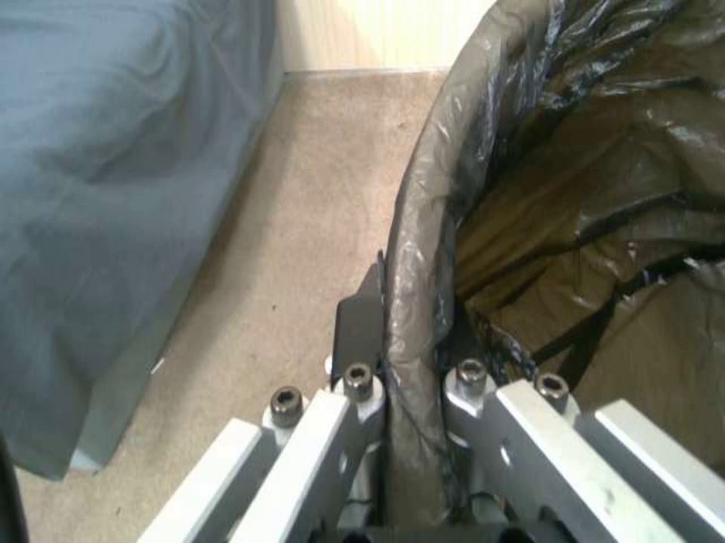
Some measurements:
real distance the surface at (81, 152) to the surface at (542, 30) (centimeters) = 41
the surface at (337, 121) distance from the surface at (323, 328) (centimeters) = 42
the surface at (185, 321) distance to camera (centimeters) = 60
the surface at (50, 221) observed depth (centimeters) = 33
